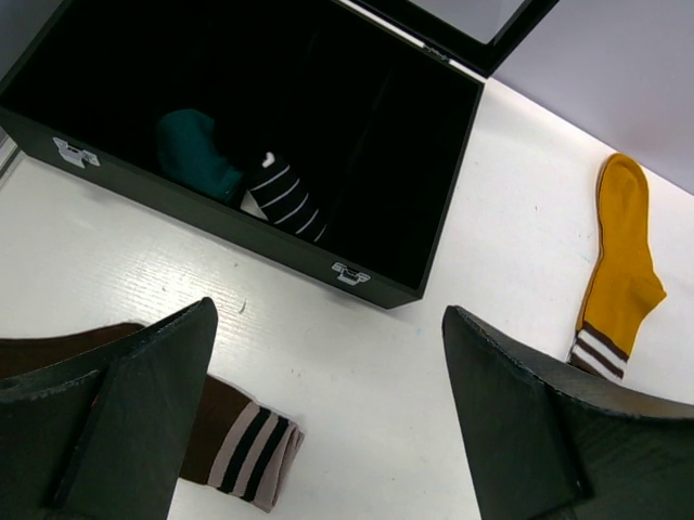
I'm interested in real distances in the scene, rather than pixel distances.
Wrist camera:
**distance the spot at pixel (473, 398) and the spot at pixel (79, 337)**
33.1cm

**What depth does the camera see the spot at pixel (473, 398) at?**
11.6cm

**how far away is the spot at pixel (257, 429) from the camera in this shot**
35.6cm

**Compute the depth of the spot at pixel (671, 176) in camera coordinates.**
58.7cm

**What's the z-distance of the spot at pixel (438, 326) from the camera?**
43.8cm

